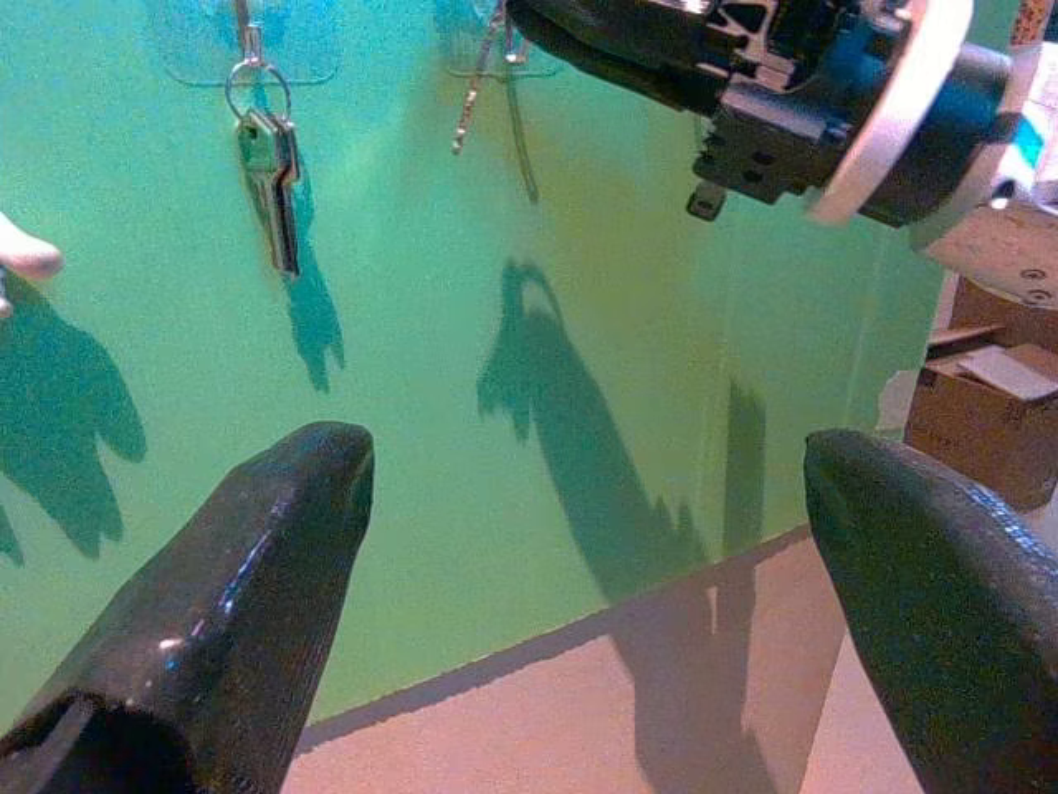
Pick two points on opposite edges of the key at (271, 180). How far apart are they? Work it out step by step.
True size ≈ 4.8 cm
Endpoints: (263, 111), (283, 272)
Size in the image = √((283 − 263)² + (272 − 111)²) = 162 px
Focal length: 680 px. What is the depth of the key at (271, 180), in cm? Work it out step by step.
Distance = focal length × true size / size in the image = 680 × 4.8 / 162 = 20.1 cm
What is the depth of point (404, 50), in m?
0.226
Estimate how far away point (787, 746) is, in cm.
61.4
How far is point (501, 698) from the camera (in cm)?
38.9
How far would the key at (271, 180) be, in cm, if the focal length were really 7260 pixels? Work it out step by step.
Distance = focal length × true size / size in the image = 7260 × 4.8 / 162 = 215.1 cm
